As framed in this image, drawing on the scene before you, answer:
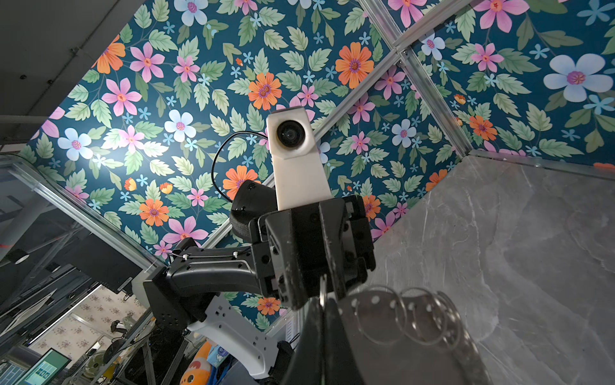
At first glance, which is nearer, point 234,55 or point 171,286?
point 171,286

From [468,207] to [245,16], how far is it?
78.3cm

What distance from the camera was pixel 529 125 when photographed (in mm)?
494

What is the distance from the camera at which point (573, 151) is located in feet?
1.470

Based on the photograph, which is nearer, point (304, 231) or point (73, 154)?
point (304, 231)

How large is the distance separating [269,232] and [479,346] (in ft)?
1.398

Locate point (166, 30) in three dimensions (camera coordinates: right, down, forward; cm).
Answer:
(-43.5, -40.3, 59.9)

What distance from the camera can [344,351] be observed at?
6.3cm

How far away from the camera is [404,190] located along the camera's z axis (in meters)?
0.793

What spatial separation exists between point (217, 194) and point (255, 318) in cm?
47.9

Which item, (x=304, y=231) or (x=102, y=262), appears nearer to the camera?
(x=304, y=231)

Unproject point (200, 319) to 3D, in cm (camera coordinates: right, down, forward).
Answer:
(-21.9, 22.5, 38.8)

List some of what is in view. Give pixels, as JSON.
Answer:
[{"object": "silver rings", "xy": [416, 320]}]

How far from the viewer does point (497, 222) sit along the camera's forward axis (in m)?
0.481

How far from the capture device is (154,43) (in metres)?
0.604

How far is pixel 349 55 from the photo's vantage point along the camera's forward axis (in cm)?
66.4

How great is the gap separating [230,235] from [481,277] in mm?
716

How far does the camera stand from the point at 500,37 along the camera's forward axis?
415 mm
